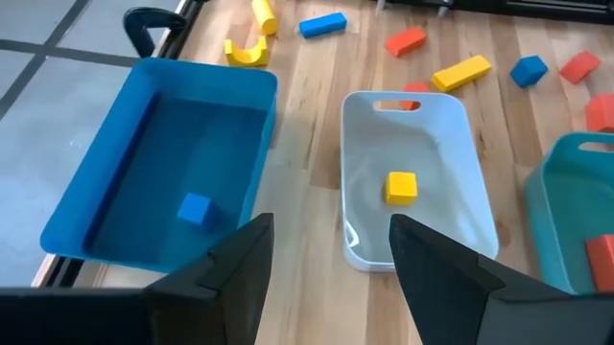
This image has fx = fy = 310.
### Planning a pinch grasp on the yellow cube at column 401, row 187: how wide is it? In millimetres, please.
My estimate is 36 millimetres.

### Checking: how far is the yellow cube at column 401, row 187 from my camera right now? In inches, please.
Approximately 14.0 inches.

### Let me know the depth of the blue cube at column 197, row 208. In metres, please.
Its depth is about 0.340 metres.

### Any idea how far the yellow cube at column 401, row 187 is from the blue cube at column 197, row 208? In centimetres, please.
Best guess: 23.0 centimetres.

